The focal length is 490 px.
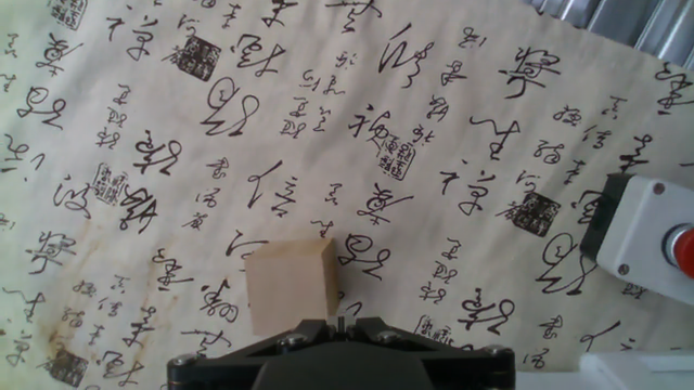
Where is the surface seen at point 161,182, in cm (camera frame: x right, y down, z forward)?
(-15.5, -0.7, 40.0)

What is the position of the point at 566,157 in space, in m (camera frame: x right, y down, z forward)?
(0.162, -0.025, 0.369)

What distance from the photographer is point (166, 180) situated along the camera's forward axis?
1.311 ft

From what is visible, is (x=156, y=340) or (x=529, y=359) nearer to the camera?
(x=529, y=359)

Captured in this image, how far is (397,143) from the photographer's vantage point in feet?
1.247

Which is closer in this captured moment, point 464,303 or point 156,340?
point 464,303

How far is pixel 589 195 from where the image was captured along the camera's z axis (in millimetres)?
371

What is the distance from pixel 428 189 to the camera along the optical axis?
0.381 m

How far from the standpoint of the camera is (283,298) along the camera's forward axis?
0.345 meters

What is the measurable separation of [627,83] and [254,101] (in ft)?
0.920

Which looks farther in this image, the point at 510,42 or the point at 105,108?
the point at 105,108

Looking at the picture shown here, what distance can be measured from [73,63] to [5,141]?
89 millimetres

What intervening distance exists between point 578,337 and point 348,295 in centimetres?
18.1

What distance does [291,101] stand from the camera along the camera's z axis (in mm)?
384

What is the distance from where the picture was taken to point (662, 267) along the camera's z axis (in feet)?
1.020

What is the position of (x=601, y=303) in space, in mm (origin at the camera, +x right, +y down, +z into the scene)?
(192, 87, 378)

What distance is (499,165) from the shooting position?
1.230 feet

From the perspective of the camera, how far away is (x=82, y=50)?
0.396m

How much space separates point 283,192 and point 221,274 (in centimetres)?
8.6

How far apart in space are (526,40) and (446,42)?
2.31 inches

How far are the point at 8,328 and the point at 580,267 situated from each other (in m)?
0.480
